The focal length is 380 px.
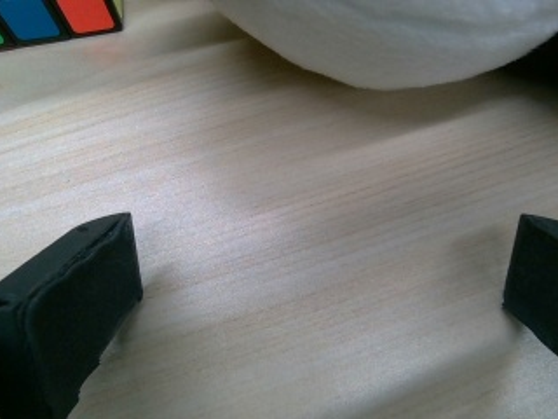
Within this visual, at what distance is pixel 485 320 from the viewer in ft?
0.303

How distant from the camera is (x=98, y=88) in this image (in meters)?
0.130

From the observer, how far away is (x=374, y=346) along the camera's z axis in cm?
9.0

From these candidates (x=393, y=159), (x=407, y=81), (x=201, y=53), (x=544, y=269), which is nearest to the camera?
(x=544, y=269)

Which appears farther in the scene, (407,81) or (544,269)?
(407,81)

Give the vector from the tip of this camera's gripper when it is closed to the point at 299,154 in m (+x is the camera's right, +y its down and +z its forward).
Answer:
(-0.007, -0.024, 0.002)

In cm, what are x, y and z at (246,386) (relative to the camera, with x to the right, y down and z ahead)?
(-0.7, 4.1, 8.8)

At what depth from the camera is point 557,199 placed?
4.17 inches

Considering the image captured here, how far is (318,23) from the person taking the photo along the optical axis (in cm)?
8.0

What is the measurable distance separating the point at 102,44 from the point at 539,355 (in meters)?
0.166

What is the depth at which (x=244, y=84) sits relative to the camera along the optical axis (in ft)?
0.421

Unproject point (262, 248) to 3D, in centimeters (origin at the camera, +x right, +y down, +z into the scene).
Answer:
(-0.4, 1.1, 10.2)

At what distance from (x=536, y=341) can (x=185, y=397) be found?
0.085m

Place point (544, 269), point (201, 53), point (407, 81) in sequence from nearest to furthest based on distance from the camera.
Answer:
point (544, 269), point (407, 81), point (201, 53)

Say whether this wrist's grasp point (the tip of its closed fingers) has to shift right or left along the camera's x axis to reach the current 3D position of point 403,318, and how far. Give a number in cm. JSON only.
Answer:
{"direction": "right", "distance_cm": 1.8}

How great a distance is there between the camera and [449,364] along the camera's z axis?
88mm

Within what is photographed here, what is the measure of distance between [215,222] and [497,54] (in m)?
0.080

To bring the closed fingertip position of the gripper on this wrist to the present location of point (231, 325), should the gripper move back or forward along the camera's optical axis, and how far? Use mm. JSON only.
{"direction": "back", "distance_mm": 19}

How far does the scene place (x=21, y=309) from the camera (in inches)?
2.15

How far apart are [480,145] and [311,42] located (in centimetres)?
6.4

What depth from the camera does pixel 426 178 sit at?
0.110 metres

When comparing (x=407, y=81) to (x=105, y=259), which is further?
(x=407, y=81)

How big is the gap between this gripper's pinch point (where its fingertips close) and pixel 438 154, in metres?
0.043

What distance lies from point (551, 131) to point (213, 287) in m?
0.114

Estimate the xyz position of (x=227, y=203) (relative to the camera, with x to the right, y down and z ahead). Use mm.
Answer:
(-15, -2, 109)

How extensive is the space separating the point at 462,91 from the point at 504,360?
0.084 metres

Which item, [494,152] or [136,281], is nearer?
[136,281]
